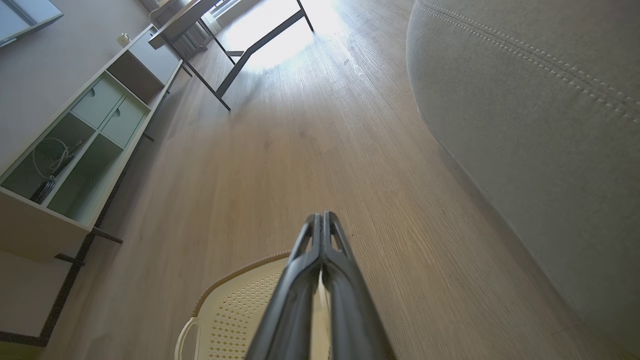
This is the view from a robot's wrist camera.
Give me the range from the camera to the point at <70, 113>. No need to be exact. 115 cm
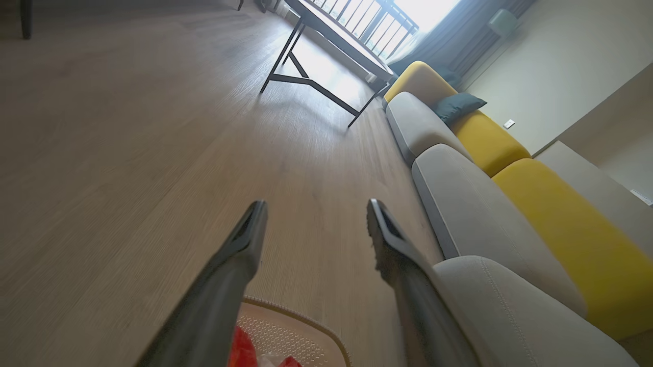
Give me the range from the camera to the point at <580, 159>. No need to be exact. 162 cm
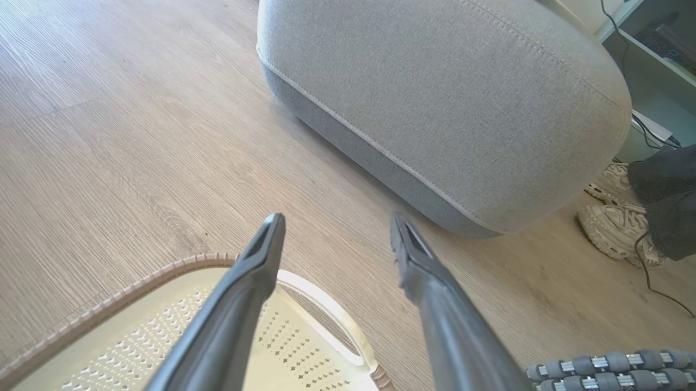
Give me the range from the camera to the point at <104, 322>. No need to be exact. 16 cm
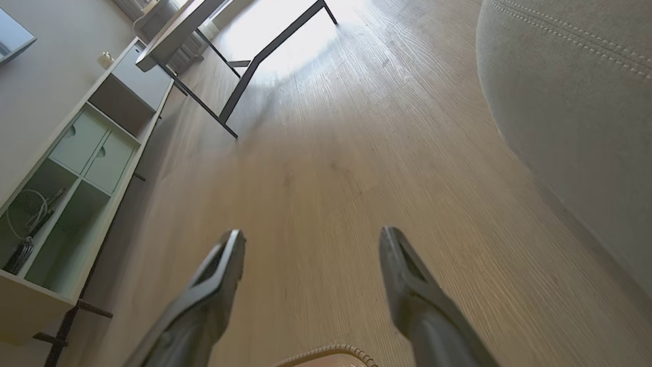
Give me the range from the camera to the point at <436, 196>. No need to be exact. 67 cm
